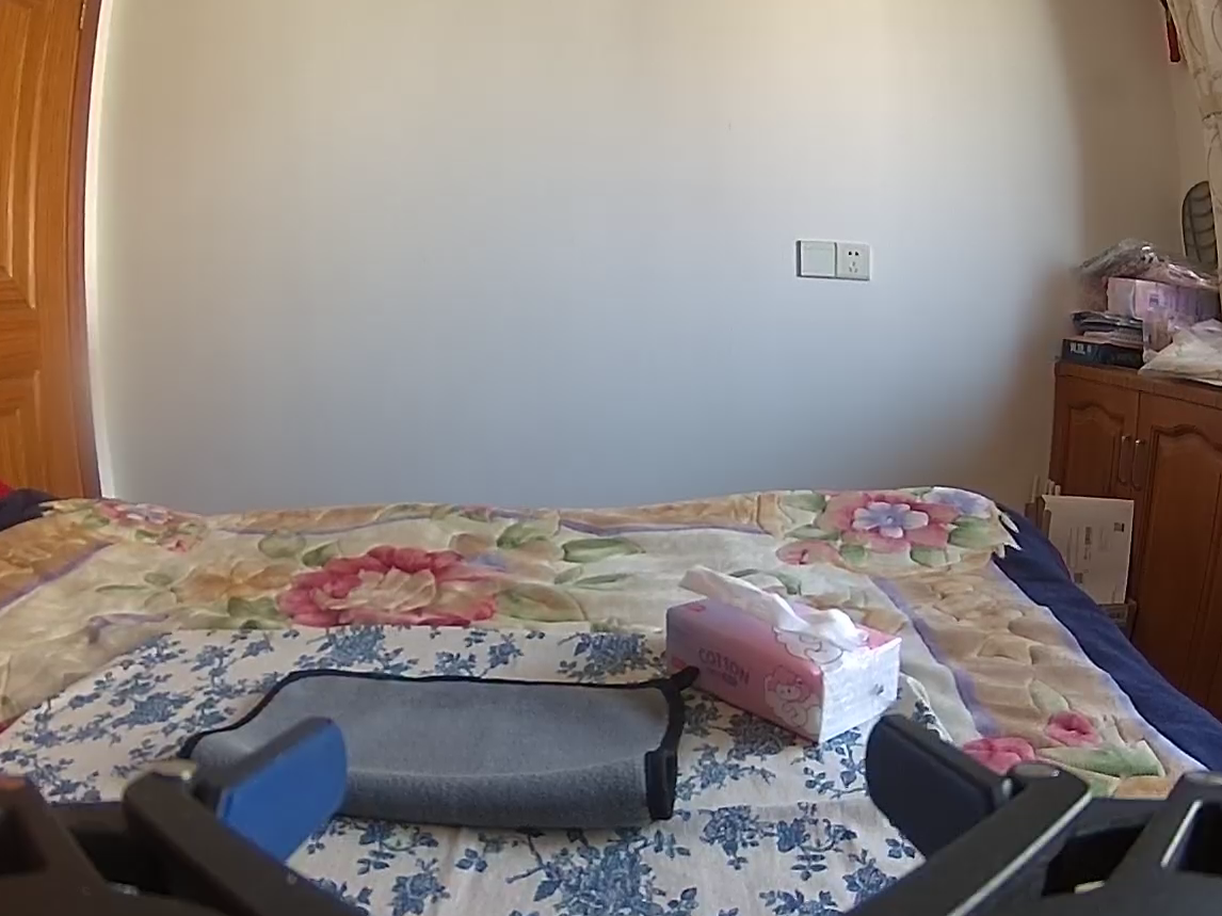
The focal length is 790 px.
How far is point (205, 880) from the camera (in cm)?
6.4
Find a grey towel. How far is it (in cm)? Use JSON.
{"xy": [443, 750], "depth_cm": 48.3}
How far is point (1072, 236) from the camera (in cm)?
163.8
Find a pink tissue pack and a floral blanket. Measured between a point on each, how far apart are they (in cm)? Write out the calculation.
Pink tissue pack: pixel (804, 683), depth ≈ 50.0 cm
Floral blanket: pixel (774, 836), depth ≈ 40.4 cm
Gap across the image ≈ 7.8 cm
Depth gap = 50.0 − 40.4 = 9.6 cm
Straight-line distance = √(gap across the image² + depth gap²) = √(7.8² + 9.6²) = 12.4 cm
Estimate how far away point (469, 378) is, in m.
1.837
